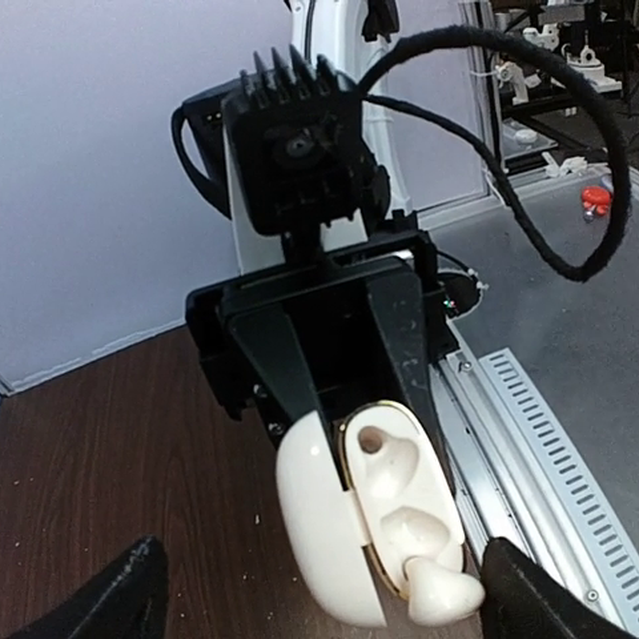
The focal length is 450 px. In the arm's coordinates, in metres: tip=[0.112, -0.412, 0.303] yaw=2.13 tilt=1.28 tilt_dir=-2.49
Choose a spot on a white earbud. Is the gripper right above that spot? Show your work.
White earbud: pixel (445, 595)
Spot straight below the gripper: (323, 565)
Error right in the picture ≈ 0.026 m
Error up in the picture ≈ -0.010 m
Picture right, in the arm's axes = (cos(yaw), sin(yaw)) = (cos(2.13), sin(2.13)) = (-0.531, 0.848)
Picture up, in the arm's axes = (-sin(yaw), cos(yaw)) = (-0.848, -0.531)
Move = error right * picture right + error up * picture up = 0.026 * (-0.531, 0.848) + (-0.010) * (-0.848, -0.531) = (-0.005, 0.027) m
Target = tip + move = (0.112, -0.412) + (-0.005, 0.027) = (0.107, -0.385) m
Length of the move = sqrt((-0.005)^2 + 0.027^2) = 0.027 m
Lined up (within 0.02 m)? 0.027 >= 0.02, so no
